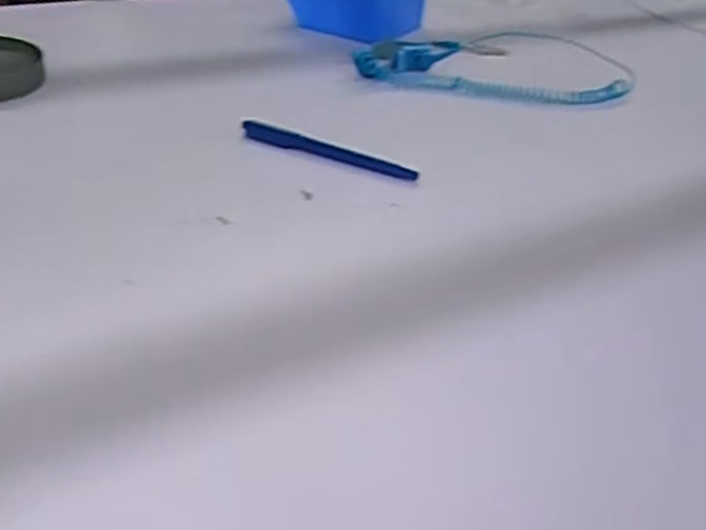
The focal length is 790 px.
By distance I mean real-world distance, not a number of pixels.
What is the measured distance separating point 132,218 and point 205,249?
1.90 inches

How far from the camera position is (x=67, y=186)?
1.533 feet

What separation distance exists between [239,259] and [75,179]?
11.9 centimetres

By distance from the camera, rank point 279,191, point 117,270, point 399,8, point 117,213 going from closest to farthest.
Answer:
point 117,270
point 117,213
point 279,191
point 399,8

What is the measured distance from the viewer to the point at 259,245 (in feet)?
1.50

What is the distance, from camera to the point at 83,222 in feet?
1.44

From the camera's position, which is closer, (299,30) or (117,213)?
(117,213)

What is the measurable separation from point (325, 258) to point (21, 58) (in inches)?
13.64

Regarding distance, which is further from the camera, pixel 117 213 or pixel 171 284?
pixel 117 213

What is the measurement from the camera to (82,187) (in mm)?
468

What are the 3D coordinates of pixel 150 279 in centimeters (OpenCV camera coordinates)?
(-10.5, 0.7, 41.1)

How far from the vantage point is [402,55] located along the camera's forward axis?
28.78 inches

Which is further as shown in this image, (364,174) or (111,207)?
(364,174)

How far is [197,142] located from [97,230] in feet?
0.47

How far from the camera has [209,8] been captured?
0.87 metres

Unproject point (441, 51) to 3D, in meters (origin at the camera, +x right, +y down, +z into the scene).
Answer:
(0.084, -0.204, 0.758)

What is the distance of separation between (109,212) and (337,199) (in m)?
0.14

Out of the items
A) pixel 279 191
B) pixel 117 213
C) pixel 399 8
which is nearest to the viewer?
pixel 117 213

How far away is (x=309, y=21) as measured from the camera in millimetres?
832

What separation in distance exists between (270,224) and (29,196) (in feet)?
0.44

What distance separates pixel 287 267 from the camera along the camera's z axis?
45.0cm

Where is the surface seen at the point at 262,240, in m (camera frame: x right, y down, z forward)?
(-0.053, -0.015, 0.461)

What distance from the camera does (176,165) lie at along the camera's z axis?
1.698ft
